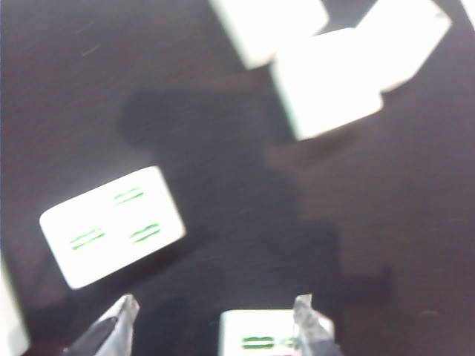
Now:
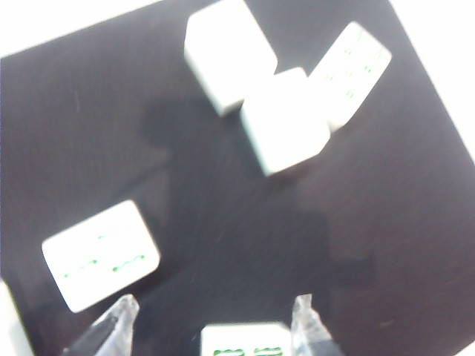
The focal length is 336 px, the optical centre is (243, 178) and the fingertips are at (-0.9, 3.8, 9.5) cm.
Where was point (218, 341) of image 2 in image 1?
[241, 326]
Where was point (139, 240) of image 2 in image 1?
[159, 210]
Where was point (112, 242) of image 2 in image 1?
[125, 211]
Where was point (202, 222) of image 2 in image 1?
[225, 192]
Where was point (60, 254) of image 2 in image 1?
[62, 224]
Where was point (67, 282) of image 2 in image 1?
[68, 259]
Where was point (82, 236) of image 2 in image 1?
[89, 204]
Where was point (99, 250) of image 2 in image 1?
[107, 220]
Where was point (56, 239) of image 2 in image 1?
[58, 208]
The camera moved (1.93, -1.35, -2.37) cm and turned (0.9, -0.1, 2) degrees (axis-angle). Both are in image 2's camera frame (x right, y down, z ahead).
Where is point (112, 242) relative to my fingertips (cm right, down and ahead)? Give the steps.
Same point in image 1: (125, 211)
Lens distortion: small
With the camera's turn undone = (125, 211) rotated by (-0.9, 0.1, -2) degrees = (127, 220)
Disparity in y = 220 - 242 = -22 px
Pixels from centre = 220 - 178 = 42 px
Depth = (focal length · move down - pixels from centre · move ahead) / disparity = (336 · (-1.35) - 42 · (-2.37)) / (-22) = (-453.6 - (-99.54)) / (-22) = -354.06 / (-22) = 16.1 cm
Right of the camera = (x - centre x) · depth / focal length = (112 - 243) · 16.1 / 336 = -6.3 cm
Down from the camera = (y - centre y) · depth / focal length = (242 - 178) · 16.1 / 336 = 3.1 cm
From the fingertips = (right, down, depth) - fingertips = (-6.3, 3.1, 16.1) - (-0.9, 3.8, 9.5) = (-5.4, -0.7, 6.6) cm
Between the fingers? no
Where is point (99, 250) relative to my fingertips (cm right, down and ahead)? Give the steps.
Same point in image 1: (107, 220)
Lens distortion: small
With the camera's turn undone = (107, 220) rotated by (-0.9, 0.1, -2) degrees = (109, 230)
Disparity in y = 230 - 250 = -20 px
Pixels from centre = 230 - 178 = 52 px
Depth = (focal length · move down - pixels from centre · move ahead) / disparity = (336 · (-1.35) - 52 · (-2.37)) / (-20) = (-453.6 - (-123.24)) / (-20) = -330.36 / (-20) = 16.5 cm
Right of the camera = (x - centre x) · depth / focal length = (99 - 243) · 16.5 / 336 = -7.1 cm
Down from the camera = (y - centre y) · depth / focal length = (250 - 178) · 16.5 / 336 = 3.5 cm
From the fingertips = (right, down, depth) - fingertips = (-7.1, 3.5, 16.5) - (-0.9, 3.8, 9.5) = (-6.2, -0.3, 7.0) cm
Between the fingers? no
